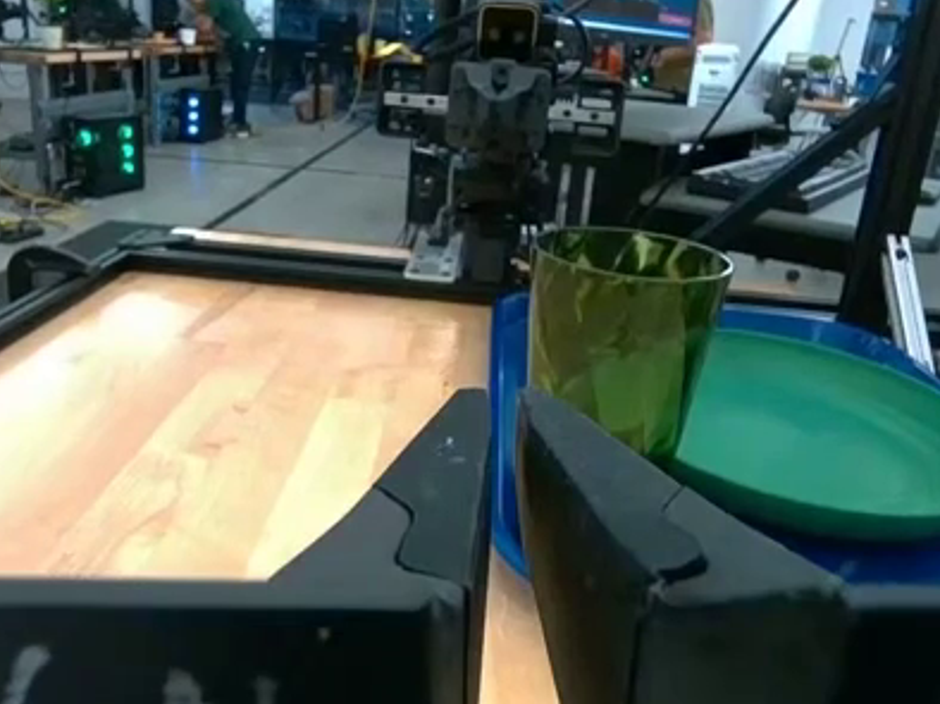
**Question:** Is the separation between the cup near (628, 285) and the tool tip below 9.3 centimeters? True or false?
**Answer:** False

